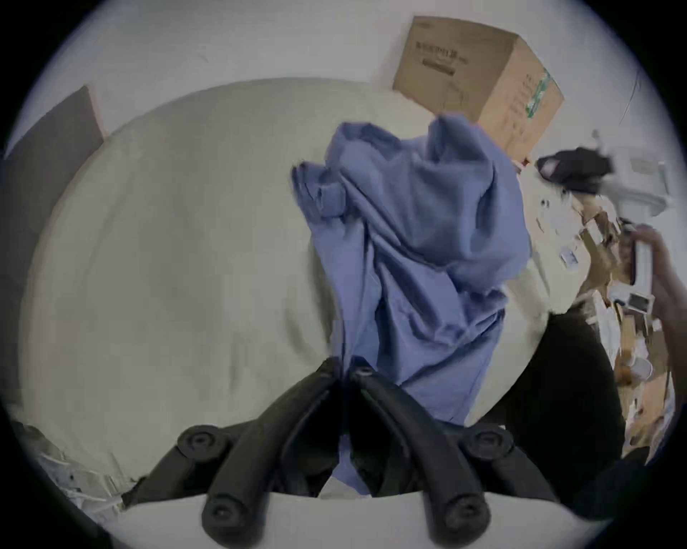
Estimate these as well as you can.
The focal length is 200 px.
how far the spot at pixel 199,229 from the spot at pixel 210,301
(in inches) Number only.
3.0

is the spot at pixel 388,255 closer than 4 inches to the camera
No.

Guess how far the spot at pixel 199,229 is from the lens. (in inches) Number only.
6.4

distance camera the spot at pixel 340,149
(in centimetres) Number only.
23.2

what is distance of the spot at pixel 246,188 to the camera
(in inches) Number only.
7.7

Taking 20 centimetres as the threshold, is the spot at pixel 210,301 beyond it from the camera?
No.

